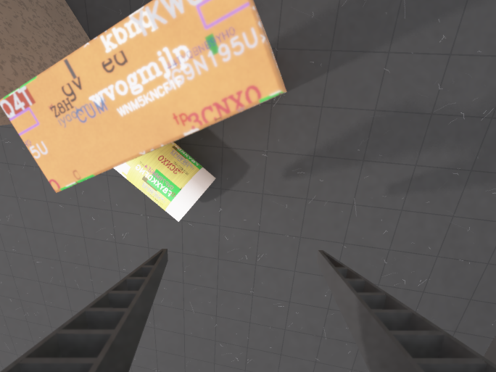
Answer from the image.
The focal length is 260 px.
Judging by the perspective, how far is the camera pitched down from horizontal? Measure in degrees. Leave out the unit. 69
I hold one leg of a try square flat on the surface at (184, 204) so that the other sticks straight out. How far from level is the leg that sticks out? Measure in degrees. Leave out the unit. 83
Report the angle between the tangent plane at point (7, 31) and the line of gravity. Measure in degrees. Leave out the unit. 0
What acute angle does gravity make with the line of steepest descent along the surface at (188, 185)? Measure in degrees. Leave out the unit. 50
